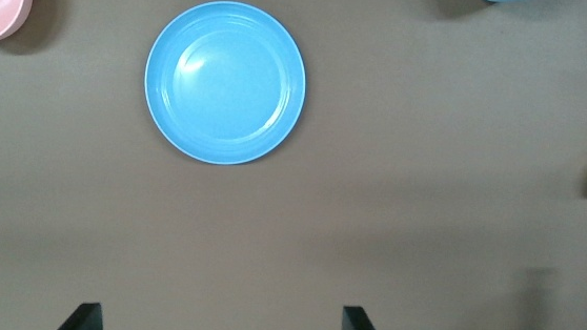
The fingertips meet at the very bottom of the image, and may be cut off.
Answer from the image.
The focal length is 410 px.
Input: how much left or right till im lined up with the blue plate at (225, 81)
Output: Left 21 mm.
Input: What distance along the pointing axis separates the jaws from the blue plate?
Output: 373 mm.
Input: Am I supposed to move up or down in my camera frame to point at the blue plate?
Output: Up.
